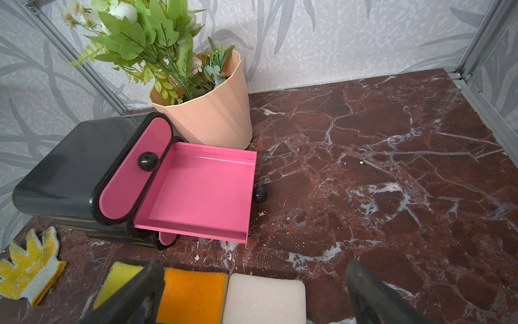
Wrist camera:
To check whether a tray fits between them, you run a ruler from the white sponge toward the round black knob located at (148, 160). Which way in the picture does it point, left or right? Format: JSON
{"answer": "left"}

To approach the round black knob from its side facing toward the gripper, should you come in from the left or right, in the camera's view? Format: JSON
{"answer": "right"}

